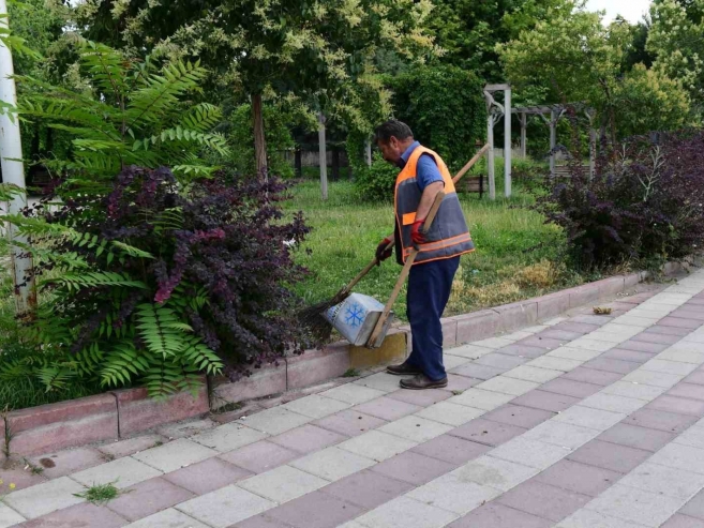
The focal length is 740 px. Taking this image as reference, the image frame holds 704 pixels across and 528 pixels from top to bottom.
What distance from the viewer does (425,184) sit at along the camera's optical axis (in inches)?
194

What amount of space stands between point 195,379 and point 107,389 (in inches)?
19.6

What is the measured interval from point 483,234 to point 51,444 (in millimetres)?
7504

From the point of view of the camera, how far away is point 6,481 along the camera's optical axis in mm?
3579

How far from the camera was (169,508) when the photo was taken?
3.35 m

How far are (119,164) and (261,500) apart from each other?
2202 millimetres

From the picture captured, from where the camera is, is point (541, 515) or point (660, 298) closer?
point (541, 515)

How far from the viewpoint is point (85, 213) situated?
4.31 meters

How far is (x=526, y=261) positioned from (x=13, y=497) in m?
6.31

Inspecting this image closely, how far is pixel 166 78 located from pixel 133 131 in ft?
1.53

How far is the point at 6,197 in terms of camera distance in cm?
402

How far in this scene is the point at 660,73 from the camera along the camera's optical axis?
22.4 m

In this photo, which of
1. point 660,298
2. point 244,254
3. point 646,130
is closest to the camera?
point 244,254

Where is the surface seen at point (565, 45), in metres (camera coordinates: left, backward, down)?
(-6.11, -21.09, -6.27)

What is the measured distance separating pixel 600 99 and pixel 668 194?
12.9 meters

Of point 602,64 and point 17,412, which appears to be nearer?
point 17,412

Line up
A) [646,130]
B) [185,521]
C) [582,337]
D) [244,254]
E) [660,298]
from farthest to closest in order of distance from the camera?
[646,130] > [660,298] > [582,337] > [244,254] > [185,521]

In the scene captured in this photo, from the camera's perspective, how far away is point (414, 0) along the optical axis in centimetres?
928

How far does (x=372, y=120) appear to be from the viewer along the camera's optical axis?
11333 millimetres

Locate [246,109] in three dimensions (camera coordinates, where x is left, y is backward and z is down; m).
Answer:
(2.55, -17.98, -3.75)

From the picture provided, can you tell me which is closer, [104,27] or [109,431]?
[109,431]

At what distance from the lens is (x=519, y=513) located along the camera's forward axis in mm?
3275

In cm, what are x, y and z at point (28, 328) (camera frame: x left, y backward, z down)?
(191, -438, 38)
